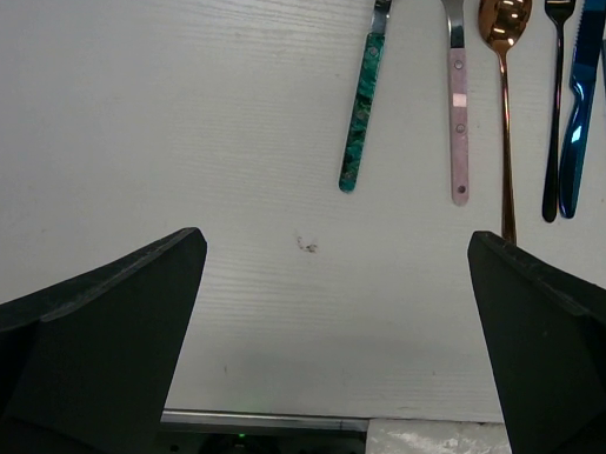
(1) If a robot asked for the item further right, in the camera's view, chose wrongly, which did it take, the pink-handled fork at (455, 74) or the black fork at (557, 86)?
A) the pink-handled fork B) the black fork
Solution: A
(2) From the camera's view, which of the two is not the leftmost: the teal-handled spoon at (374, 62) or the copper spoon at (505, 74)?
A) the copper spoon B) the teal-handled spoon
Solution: A
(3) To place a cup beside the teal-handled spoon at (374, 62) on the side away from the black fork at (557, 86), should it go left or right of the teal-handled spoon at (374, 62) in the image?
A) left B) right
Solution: A
